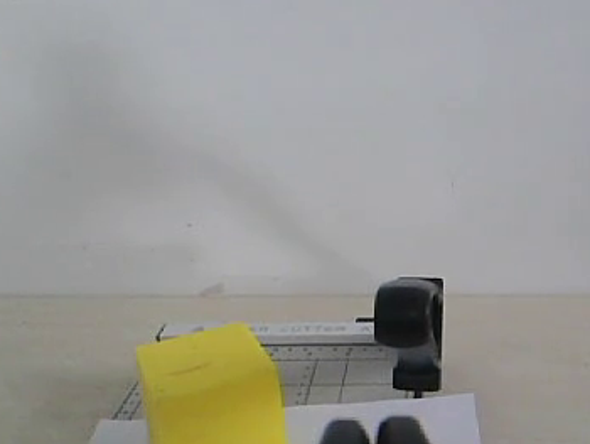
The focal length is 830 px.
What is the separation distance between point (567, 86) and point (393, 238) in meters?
0.182

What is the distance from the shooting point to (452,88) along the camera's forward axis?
2.050 feet

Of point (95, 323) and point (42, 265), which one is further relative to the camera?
point (42, 265)

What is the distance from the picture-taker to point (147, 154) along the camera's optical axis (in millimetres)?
694

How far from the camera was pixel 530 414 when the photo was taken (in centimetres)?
51.5

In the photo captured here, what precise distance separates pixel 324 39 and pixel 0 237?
1.098 ft

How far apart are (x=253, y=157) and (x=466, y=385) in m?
0.253

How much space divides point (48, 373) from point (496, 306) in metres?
0.348

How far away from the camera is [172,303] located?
2.390ft

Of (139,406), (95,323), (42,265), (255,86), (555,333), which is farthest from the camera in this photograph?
(42,265)

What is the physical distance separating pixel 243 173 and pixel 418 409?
0.285 m

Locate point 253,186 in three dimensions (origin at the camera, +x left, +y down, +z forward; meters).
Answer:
(0.033, -0.029, 0.687)

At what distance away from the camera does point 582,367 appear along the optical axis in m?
0.561

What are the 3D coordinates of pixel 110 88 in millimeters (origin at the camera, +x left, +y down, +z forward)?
(144, -104, 679)

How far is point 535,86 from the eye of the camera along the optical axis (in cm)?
61.2

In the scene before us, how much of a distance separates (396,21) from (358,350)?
0.246 meters

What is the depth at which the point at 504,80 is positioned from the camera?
61.5cm

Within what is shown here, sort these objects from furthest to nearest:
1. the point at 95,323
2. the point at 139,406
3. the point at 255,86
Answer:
1. the point at 95,323
2. the point at 255,86
3. the point at 139,406

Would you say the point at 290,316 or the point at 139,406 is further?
the point at 290,316

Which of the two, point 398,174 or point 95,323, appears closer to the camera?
point 398,174

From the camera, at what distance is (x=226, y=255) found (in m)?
0.716

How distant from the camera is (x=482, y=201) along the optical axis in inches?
25.73

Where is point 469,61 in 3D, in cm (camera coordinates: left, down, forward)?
(-13.0, -11.9, 61.4)
